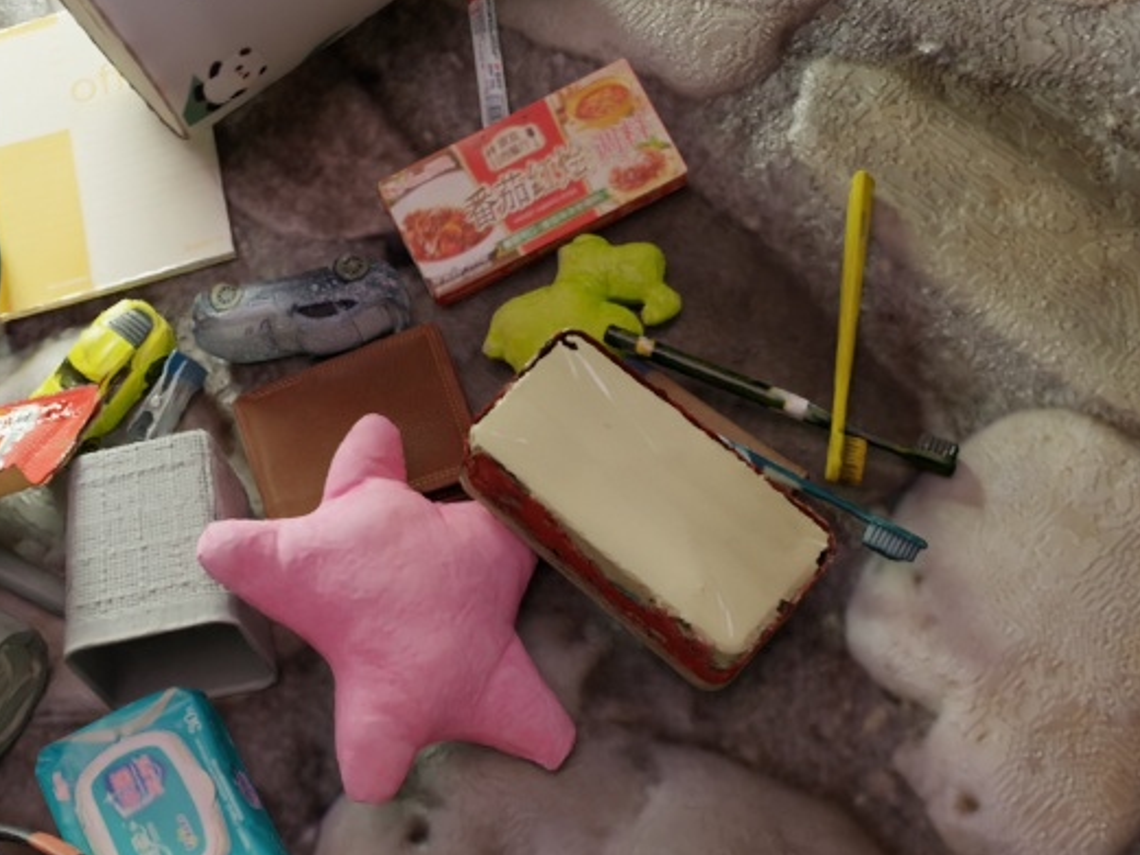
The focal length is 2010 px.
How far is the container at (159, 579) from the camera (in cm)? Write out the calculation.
Edges: (171, 433), (171, 687)
Actual size ≈ 12.9 cm
Size in pixels = 687 − 433 = 254 px
Distance from the camera = focal length × actual size ÷ size in pixels = 2010 × 12.9 ÷ 254 = 102.1 cm
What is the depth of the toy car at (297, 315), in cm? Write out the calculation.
Edges: (182, 337), (406, 285)
Actual size ≈ 12.4 cm
Size in pixels = √((406 − 182)² + (337 − 285)²) = 230 px
Distance from the camera = focal length × actual size ÷ size in pixels = 2010 × 12.4 ÷ 230 = 108.4 cm
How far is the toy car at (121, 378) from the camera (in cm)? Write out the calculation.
Edges: (169, 323), (81, 442)
Actual size ≈ 8.2 cm
Size in pixels = √((169 − 81)² + (442 − 323)²) = 148 px
Distance from the camera = focal length × actual size ÷ size in pixels = 2010 × 8.2 ÷ 148 = 111.4 cm
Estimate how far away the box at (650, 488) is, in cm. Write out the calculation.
Edges: (508, 384), (788, 621)
Actual size ≈ 17.1 cm
Size in pixels = √((788 − 508)² + (621 − 384)²) = 367 px
Distance from the camera = focal length × actual size ÷ size in pixels = 2010 × 17.1 ÷ 367 = 93.7 cm
